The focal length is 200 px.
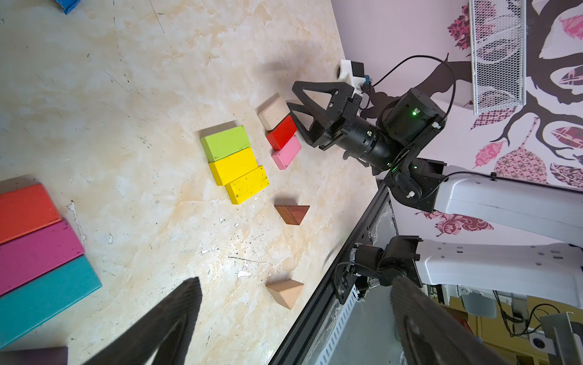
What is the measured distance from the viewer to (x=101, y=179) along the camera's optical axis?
18.2 cm

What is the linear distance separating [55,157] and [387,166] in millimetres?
395

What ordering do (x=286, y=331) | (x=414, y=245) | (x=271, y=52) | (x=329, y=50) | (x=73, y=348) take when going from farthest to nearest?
(x=329, y=50) > (x=414, y=245) > (x=271, y=52) > (x=286, y=331) > (x=73, y=348)

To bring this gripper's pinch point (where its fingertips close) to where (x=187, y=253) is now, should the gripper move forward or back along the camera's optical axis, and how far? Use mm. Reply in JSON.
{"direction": "forward", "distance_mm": 135}

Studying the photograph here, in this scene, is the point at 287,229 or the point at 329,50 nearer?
the point at 287,229

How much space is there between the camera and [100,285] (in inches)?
6.53

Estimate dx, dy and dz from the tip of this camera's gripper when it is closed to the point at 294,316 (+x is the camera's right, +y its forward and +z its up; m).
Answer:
(0.002, 0.250, -0.173)

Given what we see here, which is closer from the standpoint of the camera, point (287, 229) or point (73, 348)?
point (73, 348)

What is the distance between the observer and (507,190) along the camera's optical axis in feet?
0.88

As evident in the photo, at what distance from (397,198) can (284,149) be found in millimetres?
198

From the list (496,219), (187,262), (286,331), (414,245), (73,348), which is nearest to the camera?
(73,348)

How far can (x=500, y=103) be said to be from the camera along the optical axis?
481 mm

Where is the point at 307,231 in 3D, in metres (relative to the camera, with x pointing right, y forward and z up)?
(0.026, 0.387, -0.100)

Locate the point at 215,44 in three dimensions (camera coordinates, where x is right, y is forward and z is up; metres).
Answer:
(-0.106, 0.276, 0.166)

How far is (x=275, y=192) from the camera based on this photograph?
1.100 ft

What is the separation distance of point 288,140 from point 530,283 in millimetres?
394

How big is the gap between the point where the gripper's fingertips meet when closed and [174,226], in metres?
0.18

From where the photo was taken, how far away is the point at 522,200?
26.1 centimetres

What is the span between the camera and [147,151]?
0.21 metres

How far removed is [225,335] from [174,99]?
0.27 metres

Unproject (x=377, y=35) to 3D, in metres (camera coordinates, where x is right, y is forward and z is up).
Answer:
(0.234, 0.567, 0.363)

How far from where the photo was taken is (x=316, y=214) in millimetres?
413

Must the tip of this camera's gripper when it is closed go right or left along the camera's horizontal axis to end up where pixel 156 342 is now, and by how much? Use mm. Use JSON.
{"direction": "left", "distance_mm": 48}

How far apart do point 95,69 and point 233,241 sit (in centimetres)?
21.8

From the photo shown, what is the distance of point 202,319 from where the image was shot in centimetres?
23.6

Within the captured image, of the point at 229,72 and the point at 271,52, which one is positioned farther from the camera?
the point at 271,52

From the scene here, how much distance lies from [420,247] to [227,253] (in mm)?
344
